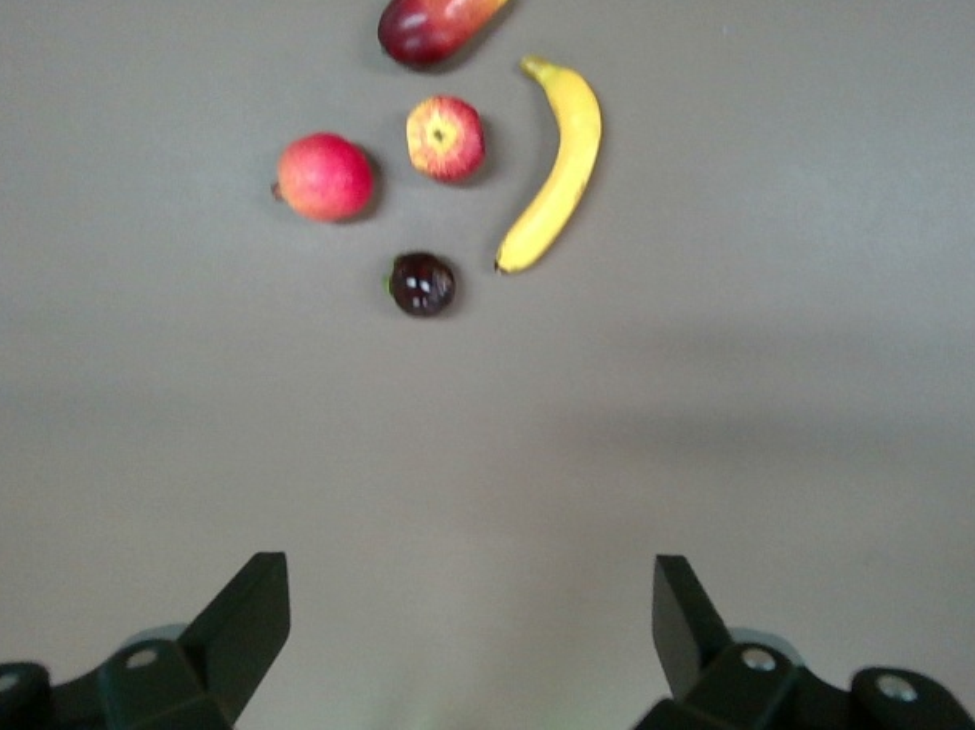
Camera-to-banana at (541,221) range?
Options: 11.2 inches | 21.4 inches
21.4 inches
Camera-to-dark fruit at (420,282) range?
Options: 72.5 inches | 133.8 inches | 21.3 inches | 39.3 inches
21.3 inches
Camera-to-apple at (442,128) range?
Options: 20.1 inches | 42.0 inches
20.1 inches
